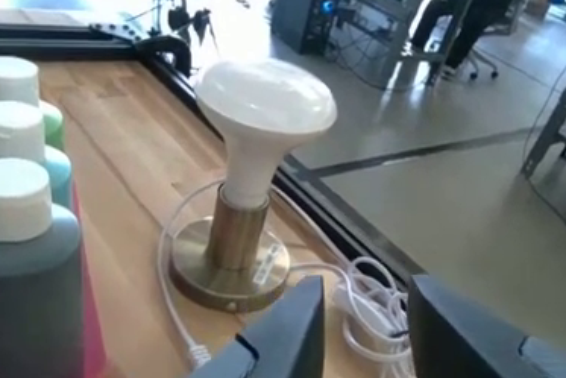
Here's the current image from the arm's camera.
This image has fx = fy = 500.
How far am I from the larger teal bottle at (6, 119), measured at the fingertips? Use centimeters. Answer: about 19.6 centimeters
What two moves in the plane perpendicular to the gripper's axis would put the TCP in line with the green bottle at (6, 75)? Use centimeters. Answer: left: 17.3 centimeters and up: 3.6 centimeters
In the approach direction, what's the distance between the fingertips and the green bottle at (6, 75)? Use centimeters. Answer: about 15.9 centimeters
